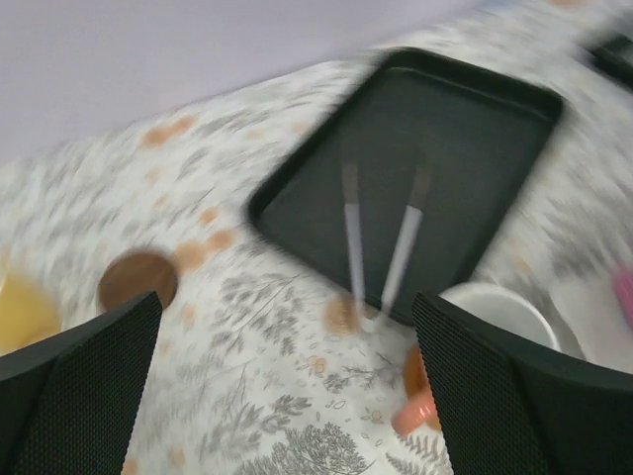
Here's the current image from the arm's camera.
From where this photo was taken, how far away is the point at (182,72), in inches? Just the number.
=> 21.6
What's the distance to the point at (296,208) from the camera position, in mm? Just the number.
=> 479
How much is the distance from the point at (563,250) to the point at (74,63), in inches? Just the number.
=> 22.6
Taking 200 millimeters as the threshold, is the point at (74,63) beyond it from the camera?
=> Yes
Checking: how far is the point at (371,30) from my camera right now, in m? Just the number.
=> 0.607
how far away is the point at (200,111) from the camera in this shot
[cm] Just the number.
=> 58.2
